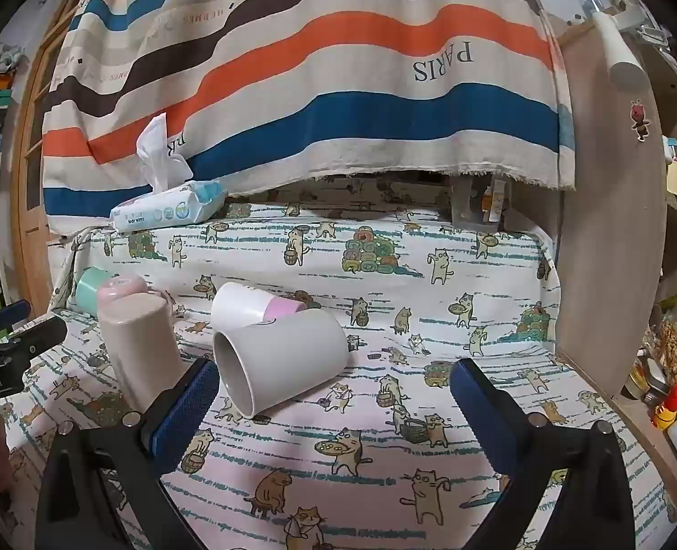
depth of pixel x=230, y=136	39.5 centimetres
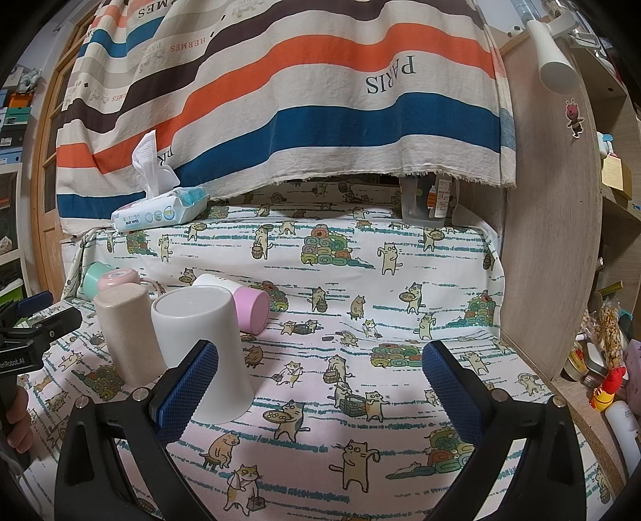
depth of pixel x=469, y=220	37.3 centimetres
